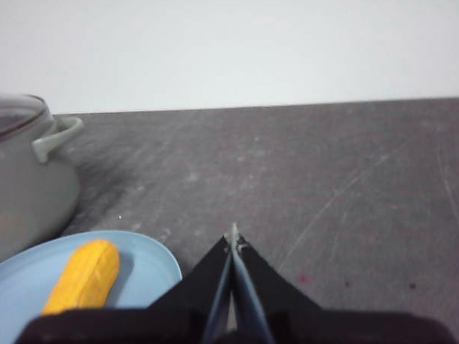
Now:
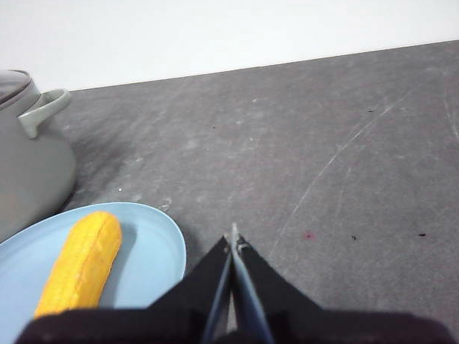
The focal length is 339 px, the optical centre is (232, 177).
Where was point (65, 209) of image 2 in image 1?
[64, 233]
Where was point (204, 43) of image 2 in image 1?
[212, 80]
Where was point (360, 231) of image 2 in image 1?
[353, 278]
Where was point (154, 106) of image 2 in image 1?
[159, 136]
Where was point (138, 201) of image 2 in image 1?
[137, 230]
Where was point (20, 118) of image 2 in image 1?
[33, 144]
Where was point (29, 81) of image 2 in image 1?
[45, 108]
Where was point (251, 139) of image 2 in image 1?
[251, 176]
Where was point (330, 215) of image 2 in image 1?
[325, 259]
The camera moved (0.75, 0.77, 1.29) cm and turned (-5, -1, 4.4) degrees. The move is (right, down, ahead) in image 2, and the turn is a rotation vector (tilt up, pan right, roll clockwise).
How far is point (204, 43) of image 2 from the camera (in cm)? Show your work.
Match in image 1: (212, 80)
Lens distortion: small
Without the rotation = (212, 80) rotated by (5, 1, -4.4) degrees = (209, 49)
Shift in y = 49 - 43 = 6 px, too small to triangulate
Depth by eye ~ 72.1 cm
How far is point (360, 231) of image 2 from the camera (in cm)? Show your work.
Match in image 1: (353, 278)
Lens distortion: small
Without the rotation = (353, 278) rotated by (5, 1, -4.4) degrees = (363, 238)
Shift in y = 238 - 231 = 7 px, too small to triangulate
Depth by eye ~ 28.8 cm
